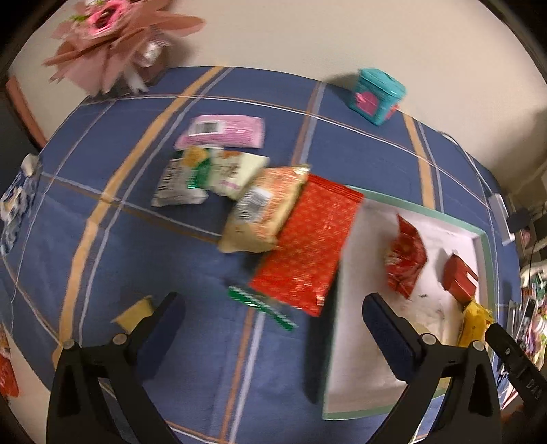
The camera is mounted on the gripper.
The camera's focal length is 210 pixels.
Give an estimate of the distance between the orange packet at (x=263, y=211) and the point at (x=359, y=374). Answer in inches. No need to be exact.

Roughly 7 inches in a straight line.

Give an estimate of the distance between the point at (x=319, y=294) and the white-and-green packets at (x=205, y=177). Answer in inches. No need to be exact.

Roughly 6 inches in a straight line.

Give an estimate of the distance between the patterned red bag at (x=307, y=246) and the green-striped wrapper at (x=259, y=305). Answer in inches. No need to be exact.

Roughly 3 inches in a straight line.

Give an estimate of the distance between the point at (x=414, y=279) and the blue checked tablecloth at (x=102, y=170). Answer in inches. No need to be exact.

Roughly 17 inches in a straight line.

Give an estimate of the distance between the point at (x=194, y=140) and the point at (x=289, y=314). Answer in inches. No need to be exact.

Roughly 9 inches in a straight line.

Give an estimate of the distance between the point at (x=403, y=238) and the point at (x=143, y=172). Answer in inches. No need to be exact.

Roughly 13 inches in a straight line.

